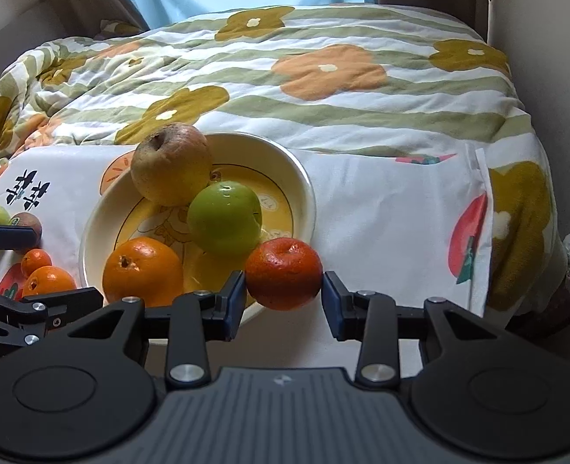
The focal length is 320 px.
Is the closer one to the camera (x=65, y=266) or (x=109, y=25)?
(x=65, y=266)

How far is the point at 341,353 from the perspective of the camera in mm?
199

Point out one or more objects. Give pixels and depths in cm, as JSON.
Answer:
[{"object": "darker tangerine", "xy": [283, 274], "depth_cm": 13.5}, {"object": "printed cloth", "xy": [385, 203], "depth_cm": 25.9}]

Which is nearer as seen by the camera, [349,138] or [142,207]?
[142,207]

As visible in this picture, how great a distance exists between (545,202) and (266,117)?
1.826 feet

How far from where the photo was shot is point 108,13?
51.11 inches

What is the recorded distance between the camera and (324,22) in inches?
34.24

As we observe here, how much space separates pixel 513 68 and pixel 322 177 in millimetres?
1018

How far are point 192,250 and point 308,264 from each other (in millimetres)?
145

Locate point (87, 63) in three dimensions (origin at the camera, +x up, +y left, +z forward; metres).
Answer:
(0.667, 0.810, 1.013)

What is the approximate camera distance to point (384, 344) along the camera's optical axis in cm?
7.1

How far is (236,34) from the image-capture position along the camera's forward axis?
947mm

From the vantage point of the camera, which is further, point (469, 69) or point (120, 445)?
point (469, 69)

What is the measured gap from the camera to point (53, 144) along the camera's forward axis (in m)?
0.80

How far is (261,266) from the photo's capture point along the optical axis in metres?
0.14

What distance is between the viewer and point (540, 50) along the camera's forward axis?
0.59 meters

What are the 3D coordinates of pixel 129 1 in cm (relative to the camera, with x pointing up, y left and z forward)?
(120.0, 83.4, 125.1)

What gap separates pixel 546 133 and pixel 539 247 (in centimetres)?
51.8
